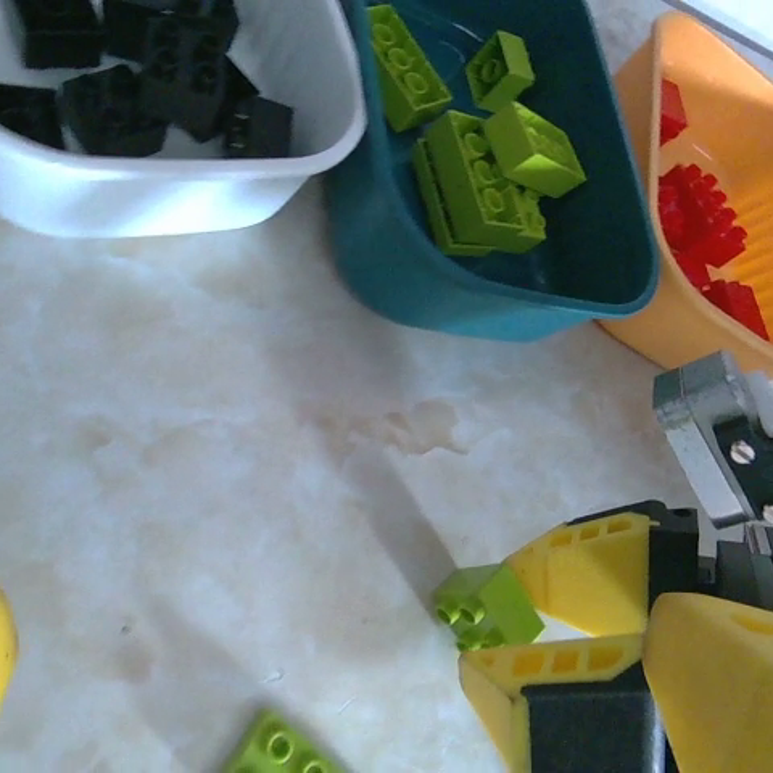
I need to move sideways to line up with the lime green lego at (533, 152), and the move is ten centimetres right.
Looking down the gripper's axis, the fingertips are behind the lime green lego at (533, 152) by twenty-five centimetres.
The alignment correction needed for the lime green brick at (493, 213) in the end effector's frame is eight centimetres right and one centimetre up.
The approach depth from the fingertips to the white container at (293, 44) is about twenty-six centimetres.
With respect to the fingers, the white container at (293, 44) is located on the left.
